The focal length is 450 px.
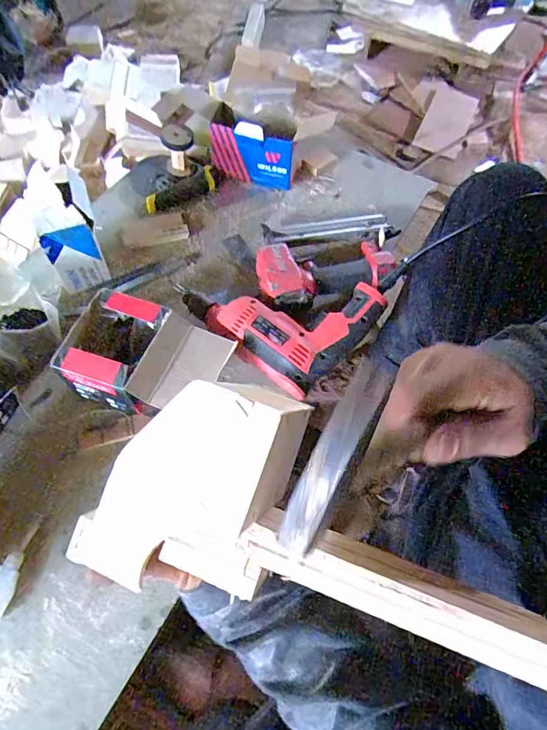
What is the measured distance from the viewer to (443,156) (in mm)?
1101

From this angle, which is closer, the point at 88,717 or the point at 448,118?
the point at 88,717

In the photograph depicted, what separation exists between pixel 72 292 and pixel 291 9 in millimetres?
1283

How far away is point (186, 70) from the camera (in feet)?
4.387

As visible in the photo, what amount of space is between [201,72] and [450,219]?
113.5 centimetres

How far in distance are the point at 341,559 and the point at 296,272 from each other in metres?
0.439

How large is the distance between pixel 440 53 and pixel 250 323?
1.051m

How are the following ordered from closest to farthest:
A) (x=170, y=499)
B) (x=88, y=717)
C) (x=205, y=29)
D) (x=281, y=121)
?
(x=170, y=499), (x=88, y=717), (x=281, y=121), (x=205, y=29)

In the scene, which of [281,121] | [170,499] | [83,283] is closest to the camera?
[170,499]

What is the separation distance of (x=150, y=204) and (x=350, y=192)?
0.330 m

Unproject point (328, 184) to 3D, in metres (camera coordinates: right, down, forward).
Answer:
(0.095, -0.310, 0.765)

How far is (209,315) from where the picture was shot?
1.931 ft

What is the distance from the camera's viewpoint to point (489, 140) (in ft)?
3.712

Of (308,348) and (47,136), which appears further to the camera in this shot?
(47,136)

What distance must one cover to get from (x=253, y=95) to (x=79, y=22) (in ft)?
3.464

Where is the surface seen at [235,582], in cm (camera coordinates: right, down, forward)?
(-1.9, 11.0, 22.9)

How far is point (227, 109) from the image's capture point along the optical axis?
721 mm

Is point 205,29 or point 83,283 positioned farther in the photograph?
point 205,29

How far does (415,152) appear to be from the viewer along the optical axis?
1103mm

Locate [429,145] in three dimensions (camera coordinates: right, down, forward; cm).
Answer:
(39.7, -55.8, 112.1)

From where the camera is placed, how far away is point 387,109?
1.186m

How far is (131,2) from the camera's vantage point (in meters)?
1.419

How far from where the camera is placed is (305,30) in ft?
4.508
